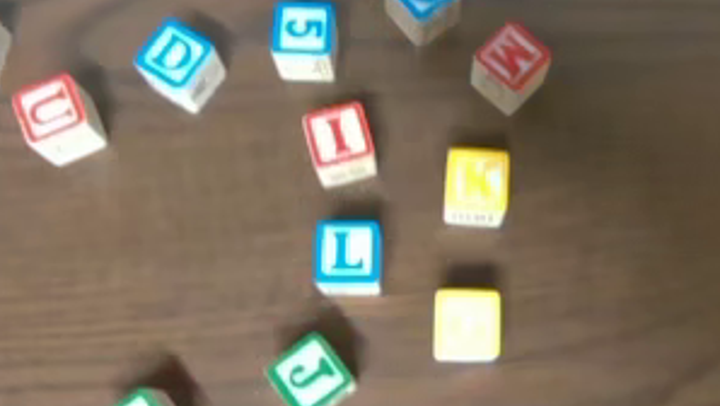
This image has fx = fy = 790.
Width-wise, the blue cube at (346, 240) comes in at 3.2 centimetres.
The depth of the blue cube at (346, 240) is 37.4 centimetres.
